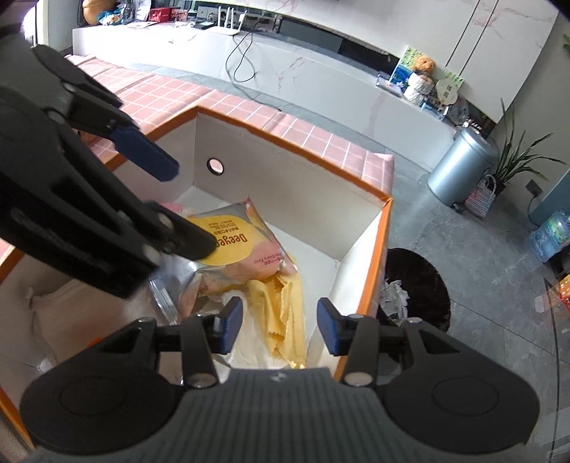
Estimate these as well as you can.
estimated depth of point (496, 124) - 45.3 inches
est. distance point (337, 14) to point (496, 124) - 46.4 inches
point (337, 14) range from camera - 42.9 inches
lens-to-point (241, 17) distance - 47.5 inches
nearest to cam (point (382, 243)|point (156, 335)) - point (156, 335)
